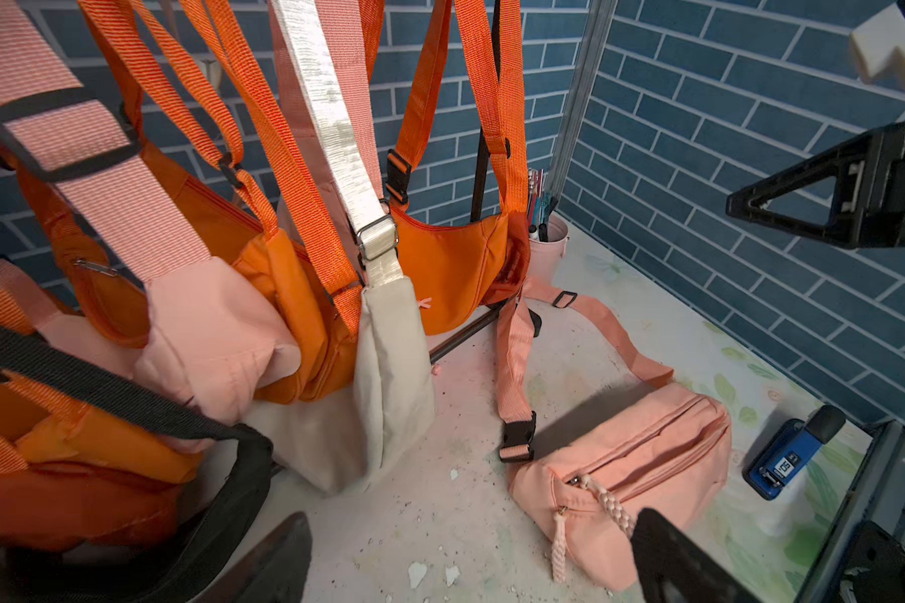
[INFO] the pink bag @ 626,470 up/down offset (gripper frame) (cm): down by 20.3
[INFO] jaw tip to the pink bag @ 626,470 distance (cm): 32.2
